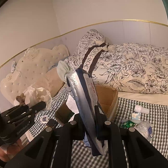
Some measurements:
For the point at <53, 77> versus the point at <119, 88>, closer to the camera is the point at <119, 88>.
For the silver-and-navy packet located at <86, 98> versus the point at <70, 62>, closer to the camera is the silver-and-navy packet located at <86, 98>.
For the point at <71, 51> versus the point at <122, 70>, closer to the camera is the point at <122, 70>.
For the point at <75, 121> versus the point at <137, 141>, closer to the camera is the point at <137, 141>.
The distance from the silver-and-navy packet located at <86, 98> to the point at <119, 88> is 51 cm.
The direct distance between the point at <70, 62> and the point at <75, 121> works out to 71 cm.
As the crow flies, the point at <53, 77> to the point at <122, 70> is 66 cm.
